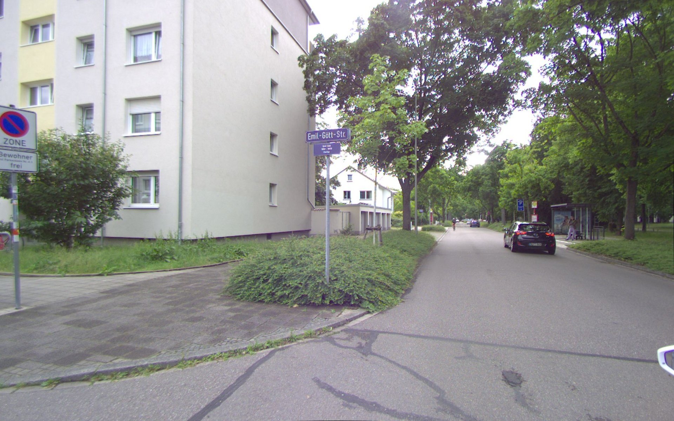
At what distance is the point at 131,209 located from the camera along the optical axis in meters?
13.6

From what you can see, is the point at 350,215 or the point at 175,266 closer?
the point at 175,266

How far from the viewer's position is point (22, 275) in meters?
7.99

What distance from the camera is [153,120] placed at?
13.8 m

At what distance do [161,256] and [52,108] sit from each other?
1009 centimetres

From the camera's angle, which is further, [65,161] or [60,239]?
[60,239]

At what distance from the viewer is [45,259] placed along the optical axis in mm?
8324

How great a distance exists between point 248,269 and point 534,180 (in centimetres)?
3549

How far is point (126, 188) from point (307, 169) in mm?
12004

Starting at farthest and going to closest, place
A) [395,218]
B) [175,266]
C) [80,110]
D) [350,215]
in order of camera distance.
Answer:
[395,218], [350,215], [80,110], [175,266]

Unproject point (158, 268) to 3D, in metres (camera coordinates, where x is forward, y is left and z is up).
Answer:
(8.94, 4.68, -1.37)

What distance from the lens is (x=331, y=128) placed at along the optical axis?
5.89m

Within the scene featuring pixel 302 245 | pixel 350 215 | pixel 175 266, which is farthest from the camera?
pixel 350 215

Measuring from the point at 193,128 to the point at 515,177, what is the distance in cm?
3545

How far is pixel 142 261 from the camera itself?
9.29m

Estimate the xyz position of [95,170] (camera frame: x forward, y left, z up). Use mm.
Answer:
(10858, 7669, 1284)

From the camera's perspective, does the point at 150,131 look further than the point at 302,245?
Yes

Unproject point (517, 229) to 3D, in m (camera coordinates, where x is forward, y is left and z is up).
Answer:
(15.76, -8.10, -0.73)

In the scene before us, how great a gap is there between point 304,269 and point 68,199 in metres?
8.52

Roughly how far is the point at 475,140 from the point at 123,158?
18610 mm

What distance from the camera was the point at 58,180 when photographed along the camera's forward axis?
10487mm

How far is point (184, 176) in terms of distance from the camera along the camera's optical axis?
12.9m

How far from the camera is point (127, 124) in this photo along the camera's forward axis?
45.7 ft
